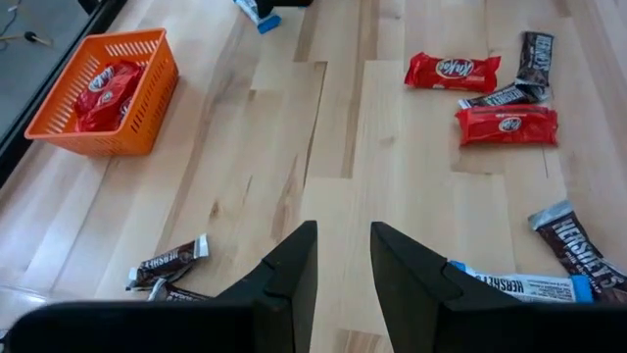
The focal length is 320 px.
[request] If the robot's leftward approach in the camera view was meant to end in line with the dark brown candy bar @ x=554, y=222, which error did it make, overshot or stopped short?
[reply] Overshot.
[request] To avoid crossing, the arm entering from the image's left edge should take which object, the dark brown candy bar or the red candy @ x=445, y=74?
[reply] The red candy.
[request] If you slide a sheet of paper up over the printed photo from its bottom edge, which of the red candy @ x=445, y=74 or the dark brown candy bar gets hidden first?
[reply] The dark brown candy bar.
